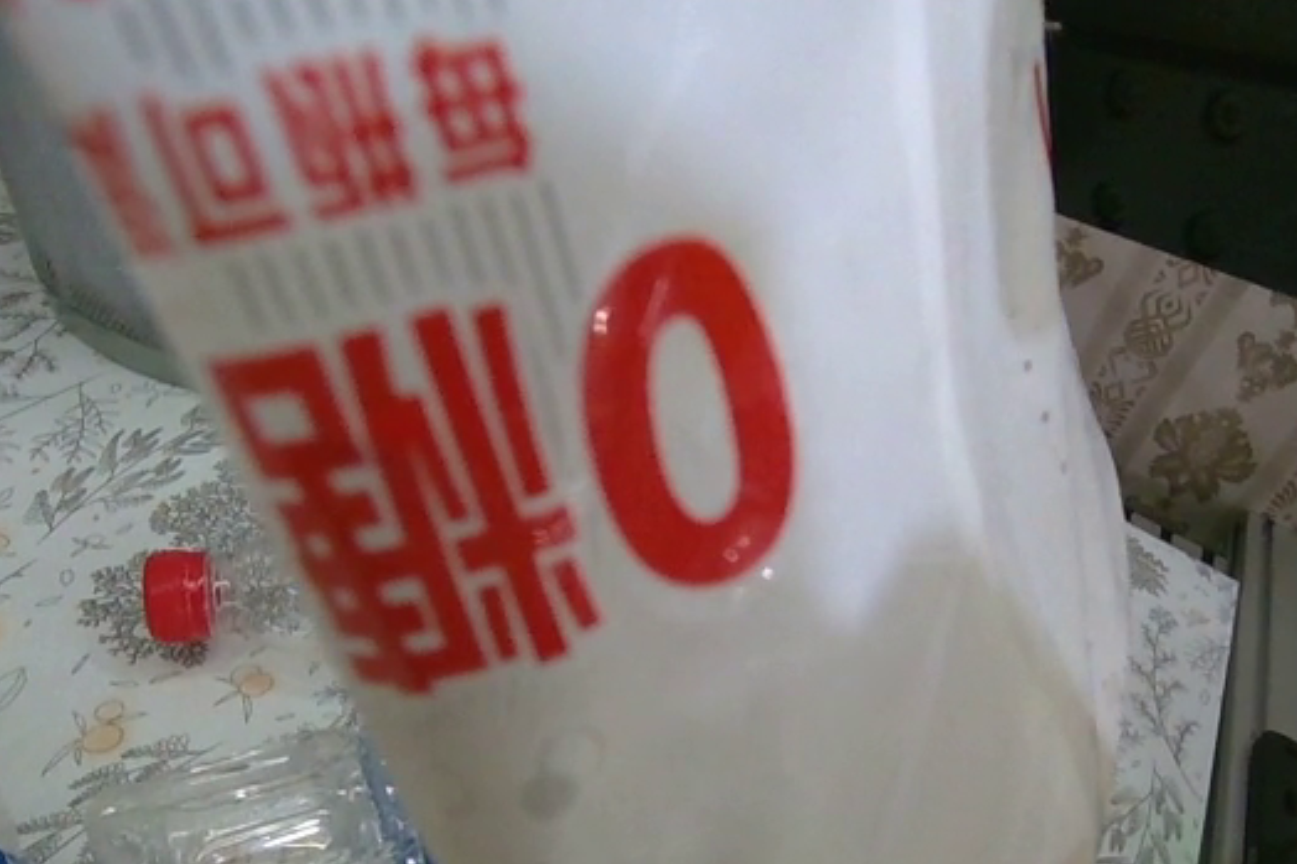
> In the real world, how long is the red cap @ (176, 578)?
Estimated 3.1 cm.
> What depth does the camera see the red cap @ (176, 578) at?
Somewhere near 32.0 cm.
